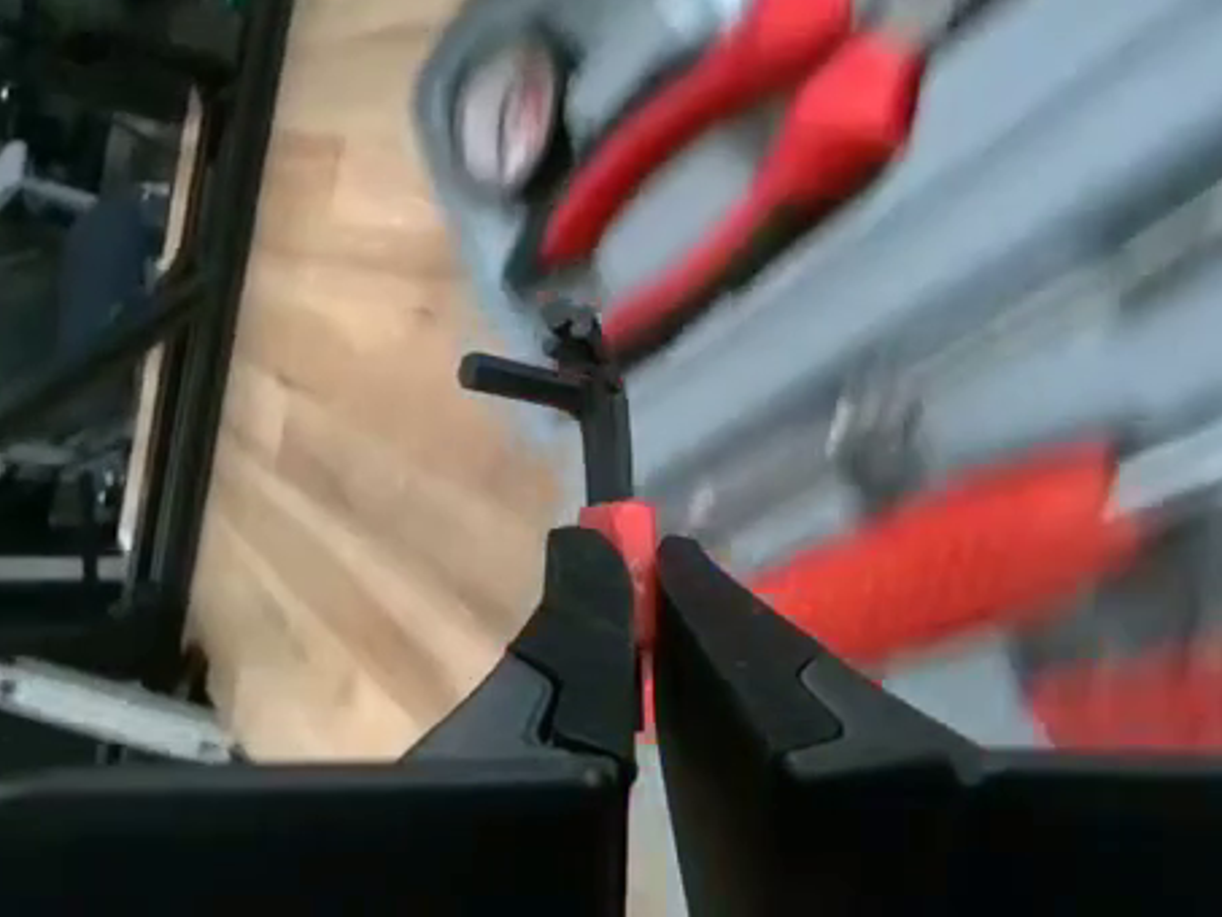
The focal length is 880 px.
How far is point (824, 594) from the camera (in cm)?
19.0
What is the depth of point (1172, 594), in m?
0.143
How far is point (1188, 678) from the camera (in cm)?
14.0
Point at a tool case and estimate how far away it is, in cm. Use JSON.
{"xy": [1126, 252], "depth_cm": 15.3}
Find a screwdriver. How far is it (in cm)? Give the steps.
Position in the image: (994, 548)
Opposite edges: (1079, 442), (1118, 571)
Size in the image = √((1118 − 1079)² + (571 − 442)²) = 135 px
Real size ≈ 2.3 cm
Depth = focal length × real size / size in the image = 880 × 2.3 / 135 = 15.0 cm
